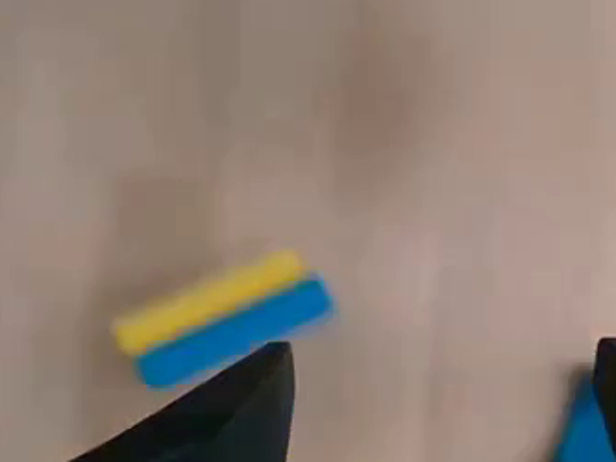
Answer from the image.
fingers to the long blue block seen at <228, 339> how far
Roughly 0.135 m.
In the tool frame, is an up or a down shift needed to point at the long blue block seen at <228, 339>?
Down.
